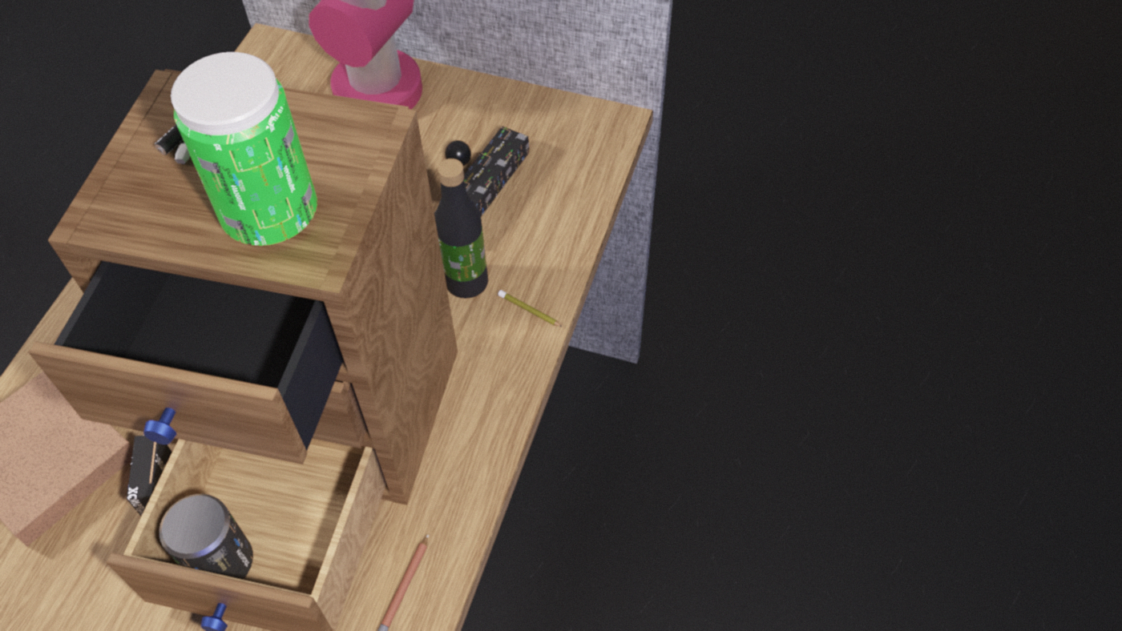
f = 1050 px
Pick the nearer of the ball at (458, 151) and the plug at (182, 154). The nearer one is the plug.
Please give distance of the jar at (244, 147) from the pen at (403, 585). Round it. I get 0.6 meters.
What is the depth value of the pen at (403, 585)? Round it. It's about 1.2 meters away.
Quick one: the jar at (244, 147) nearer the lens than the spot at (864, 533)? Yes.
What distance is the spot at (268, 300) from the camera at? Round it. The camera is 1.1 meters from the spot at (268, 300).
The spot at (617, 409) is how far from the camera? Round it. 2.2 meters.
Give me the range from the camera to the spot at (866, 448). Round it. 2.1 meters from the camera.
